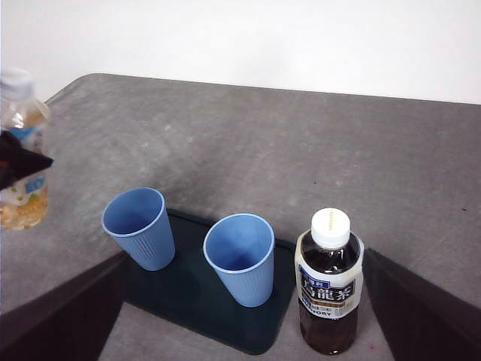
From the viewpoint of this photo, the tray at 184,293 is 46.9cm away.
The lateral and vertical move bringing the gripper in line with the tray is 8.6cm to the left and 24.5cm down.
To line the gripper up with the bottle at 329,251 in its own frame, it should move 6.9cm to the right and 8.7cm down.
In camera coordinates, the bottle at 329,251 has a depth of 28.4cm.
